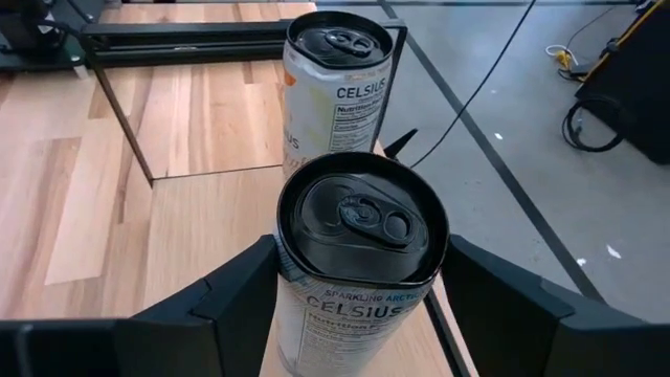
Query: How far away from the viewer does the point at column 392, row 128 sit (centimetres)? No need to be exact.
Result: ~171 cm.
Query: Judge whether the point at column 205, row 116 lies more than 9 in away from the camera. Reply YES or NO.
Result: YES.
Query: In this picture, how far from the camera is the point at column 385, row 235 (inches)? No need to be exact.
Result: ~4 in.
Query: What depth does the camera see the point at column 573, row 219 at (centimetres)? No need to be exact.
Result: ~146 cm.
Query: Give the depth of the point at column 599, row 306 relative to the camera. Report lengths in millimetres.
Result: ~63 mm.
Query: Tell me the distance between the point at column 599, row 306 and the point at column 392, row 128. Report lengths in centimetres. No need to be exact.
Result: ~170 cm.
